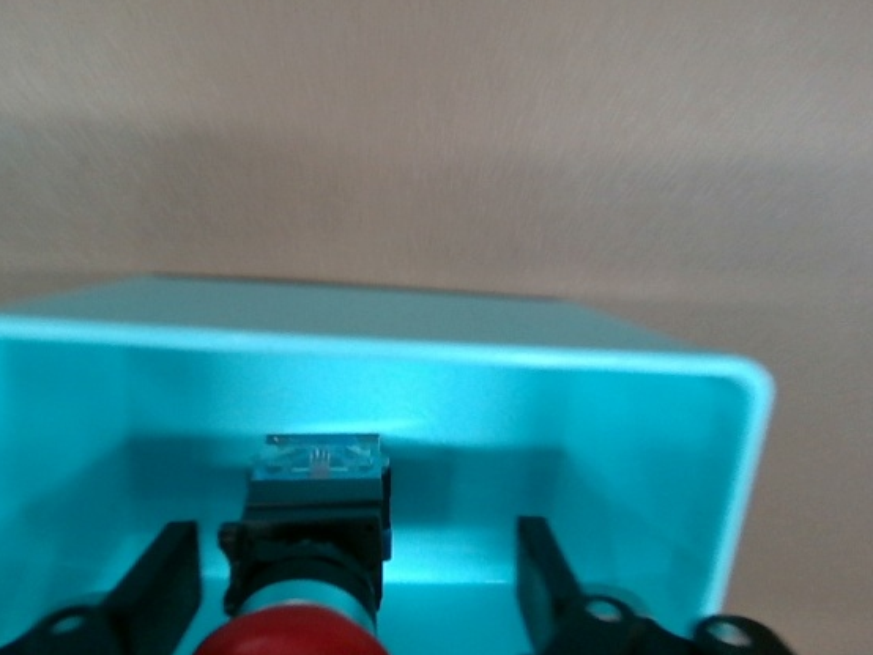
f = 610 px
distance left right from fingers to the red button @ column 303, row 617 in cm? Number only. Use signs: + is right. -0.6
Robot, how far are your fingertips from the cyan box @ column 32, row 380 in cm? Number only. 9.0
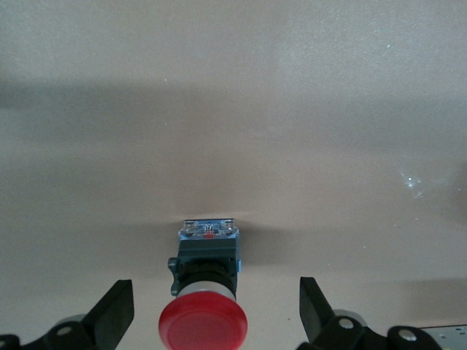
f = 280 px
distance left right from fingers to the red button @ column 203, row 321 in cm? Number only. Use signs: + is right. -0.3
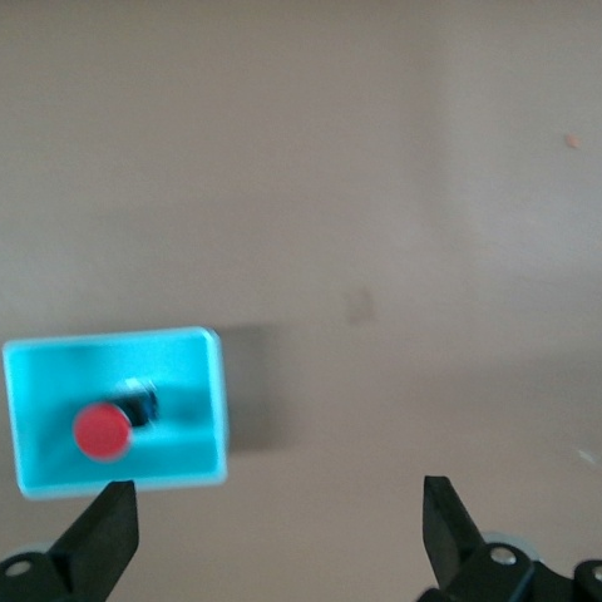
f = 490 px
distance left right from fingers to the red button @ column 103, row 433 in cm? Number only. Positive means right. -13.4
